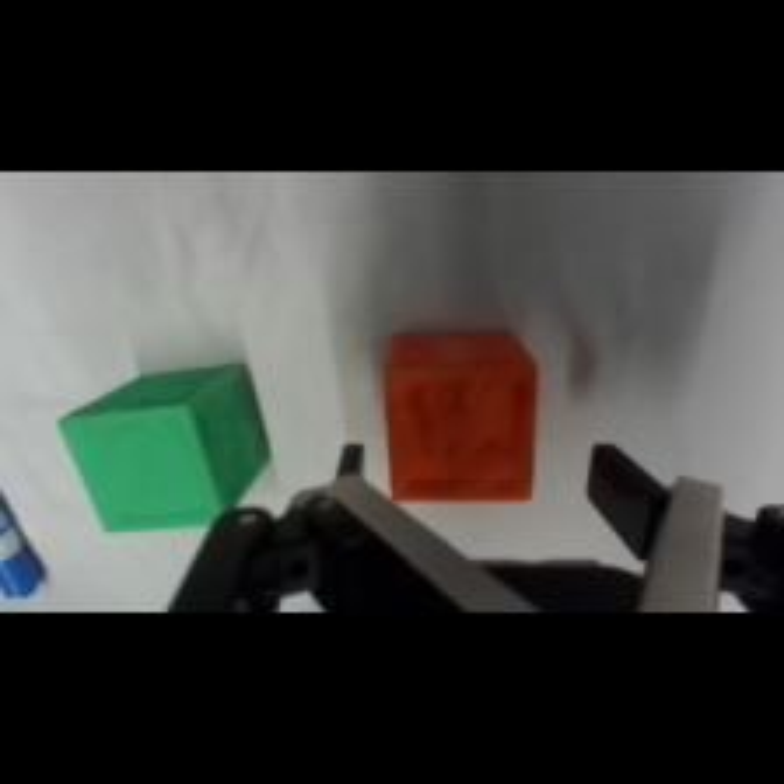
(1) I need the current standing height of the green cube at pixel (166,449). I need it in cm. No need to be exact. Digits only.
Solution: 5
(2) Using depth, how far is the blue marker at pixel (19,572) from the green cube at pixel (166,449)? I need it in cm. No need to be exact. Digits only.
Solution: 17
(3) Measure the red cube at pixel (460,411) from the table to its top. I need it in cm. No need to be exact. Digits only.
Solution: 5
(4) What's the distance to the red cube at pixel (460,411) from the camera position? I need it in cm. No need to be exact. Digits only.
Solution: 14
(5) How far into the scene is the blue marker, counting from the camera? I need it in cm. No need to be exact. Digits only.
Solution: 24
